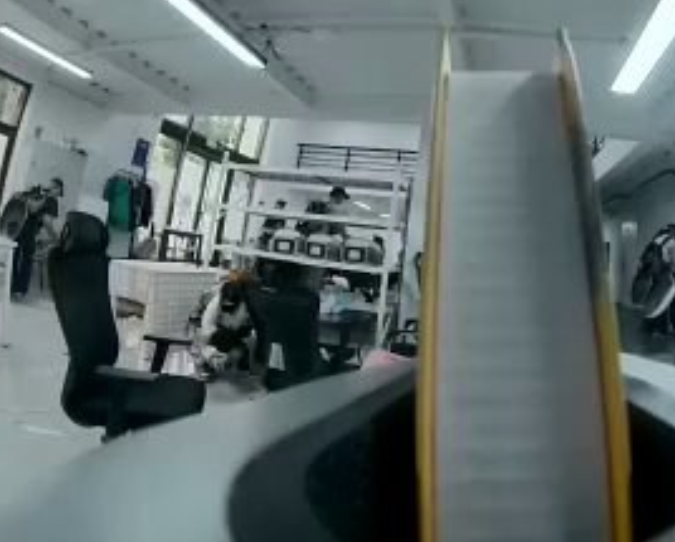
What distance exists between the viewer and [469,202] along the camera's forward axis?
0.090 m

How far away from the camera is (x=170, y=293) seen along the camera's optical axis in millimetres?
3570

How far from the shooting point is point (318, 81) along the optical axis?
3.940 metres

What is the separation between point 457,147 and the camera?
0.093 meters

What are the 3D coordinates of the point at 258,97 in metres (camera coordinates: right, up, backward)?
(-1.031, 1.953, -4.423)

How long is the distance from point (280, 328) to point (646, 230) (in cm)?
487.0

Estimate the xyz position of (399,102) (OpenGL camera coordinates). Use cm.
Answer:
(58.0, 182.2, -391.0)

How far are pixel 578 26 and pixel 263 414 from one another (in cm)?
293.2

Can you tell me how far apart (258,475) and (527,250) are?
0.072 meters

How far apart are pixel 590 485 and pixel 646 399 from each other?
0.023 metres

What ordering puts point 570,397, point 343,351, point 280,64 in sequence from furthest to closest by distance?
point 280,64 > point 343,351 > point 570,397

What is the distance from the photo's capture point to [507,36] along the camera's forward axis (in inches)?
85.29

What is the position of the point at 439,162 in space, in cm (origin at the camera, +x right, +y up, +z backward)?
(2.5, 2.8, -9.4)

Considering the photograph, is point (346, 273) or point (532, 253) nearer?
point (532, 253)

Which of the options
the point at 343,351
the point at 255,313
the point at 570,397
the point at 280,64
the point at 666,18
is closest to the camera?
the point at 570,397

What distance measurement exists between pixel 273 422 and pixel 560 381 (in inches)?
2.41

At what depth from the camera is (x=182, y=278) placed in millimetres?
3656

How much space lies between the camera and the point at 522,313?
0.260ft

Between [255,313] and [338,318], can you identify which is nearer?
[255,313]

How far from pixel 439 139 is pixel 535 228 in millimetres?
35

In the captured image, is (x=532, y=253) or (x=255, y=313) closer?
(x=532, y=253)

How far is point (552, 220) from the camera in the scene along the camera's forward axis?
8.1 centimetres

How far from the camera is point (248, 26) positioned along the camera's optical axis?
9.869ft
